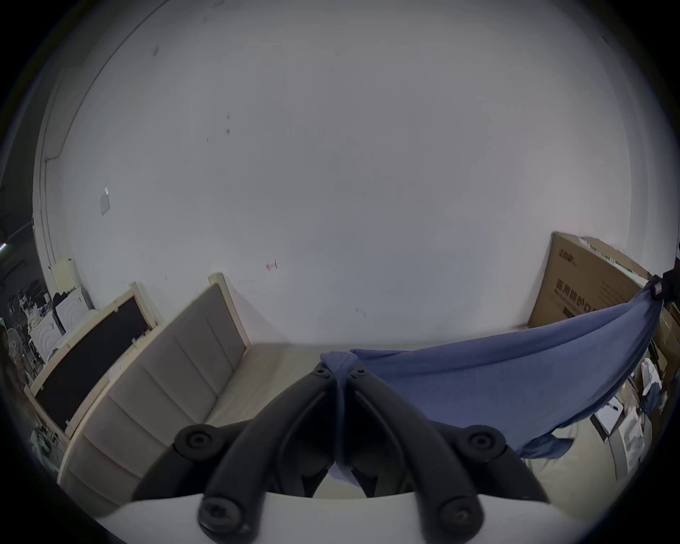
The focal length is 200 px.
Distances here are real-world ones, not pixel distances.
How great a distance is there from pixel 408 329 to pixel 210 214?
3.143 ft

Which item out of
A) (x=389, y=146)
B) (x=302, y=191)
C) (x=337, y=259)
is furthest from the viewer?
(x=337, y=259)

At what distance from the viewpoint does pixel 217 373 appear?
652 millimetres

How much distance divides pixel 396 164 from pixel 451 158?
19.0cm

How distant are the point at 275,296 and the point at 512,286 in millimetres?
1052

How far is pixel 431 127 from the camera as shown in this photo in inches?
19.17

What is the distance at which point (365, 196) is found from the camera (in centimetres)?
61.4

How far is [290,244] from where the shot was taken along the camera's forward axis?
2.337 ft

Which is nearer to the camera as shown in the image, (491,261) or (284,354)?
(491,261)

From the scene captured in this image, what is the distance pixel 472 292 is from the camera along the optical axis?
2.353 ft

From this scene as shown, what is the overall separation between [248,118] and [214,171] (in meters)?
0.240

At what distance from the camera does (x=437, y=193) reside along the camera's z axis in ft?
1.905

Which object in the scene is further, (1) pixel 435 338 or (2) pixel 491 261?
(1) pixel 435 338

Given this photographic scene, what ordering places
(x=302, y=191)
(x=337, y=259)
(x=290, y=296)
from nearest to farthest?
1. (x=302, y=191)
2. (x=337, y=259)
3. (x=290, y=296)

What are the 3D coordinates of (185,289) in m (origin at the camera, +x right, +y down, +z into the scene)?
(-0.828, 0.087, 0.869)

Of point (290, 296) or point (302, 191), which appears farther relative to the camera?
point (290, 296)

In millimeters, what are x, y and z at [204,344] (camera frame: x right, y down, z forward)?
(-512, 269, 620)

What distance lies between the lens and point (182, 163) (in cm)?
59.2

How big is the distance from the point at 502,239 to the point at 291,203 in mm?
805

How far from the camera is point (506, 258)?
2.097 ft

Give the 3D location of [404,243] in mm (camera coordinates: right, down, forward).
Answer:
(222, -101, 669)

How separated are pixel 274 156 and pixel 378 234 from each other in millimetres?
444

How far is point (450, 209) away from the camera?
59.7cm
